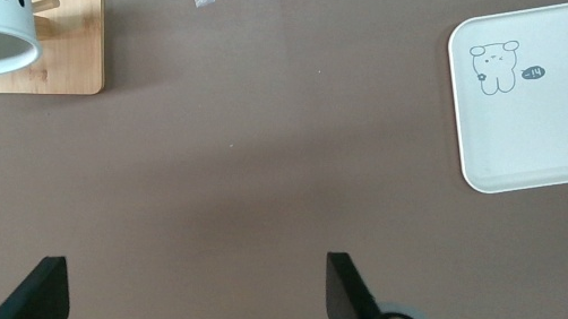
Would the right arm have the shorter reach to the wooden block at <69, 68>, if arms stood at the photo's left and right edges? no
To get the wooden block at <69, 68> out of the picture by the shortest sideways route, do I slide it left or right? left
